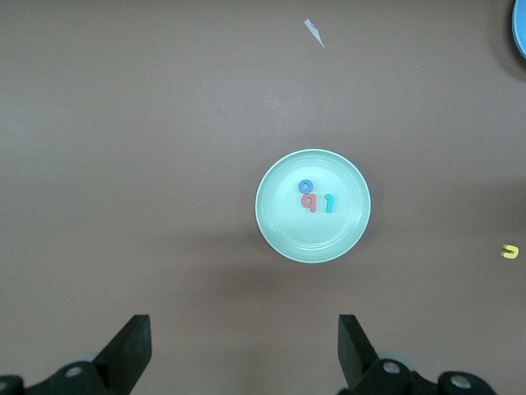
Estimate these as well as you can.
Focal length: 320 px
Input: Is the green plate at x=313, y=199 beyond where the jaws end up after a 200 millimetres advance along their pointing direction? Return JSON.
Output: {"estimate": true}
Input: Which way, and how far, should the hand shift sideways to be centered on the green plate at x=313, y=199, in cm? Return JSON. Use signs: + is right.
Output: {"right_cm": 9.4}
